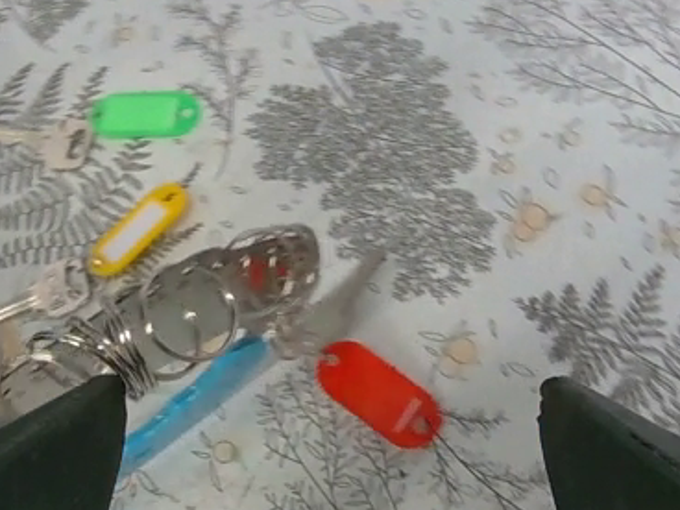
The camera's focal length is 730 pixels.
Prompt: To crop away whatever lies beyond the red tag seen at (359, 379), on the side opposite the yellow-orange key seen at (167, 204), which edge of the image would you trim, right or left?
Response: right

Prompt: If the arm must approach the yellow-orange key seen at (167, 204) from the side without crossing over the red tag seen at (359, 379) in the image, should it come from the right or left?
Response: left

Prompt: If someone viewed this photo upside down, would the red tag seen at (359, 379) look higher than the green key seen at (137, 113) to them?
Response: yes

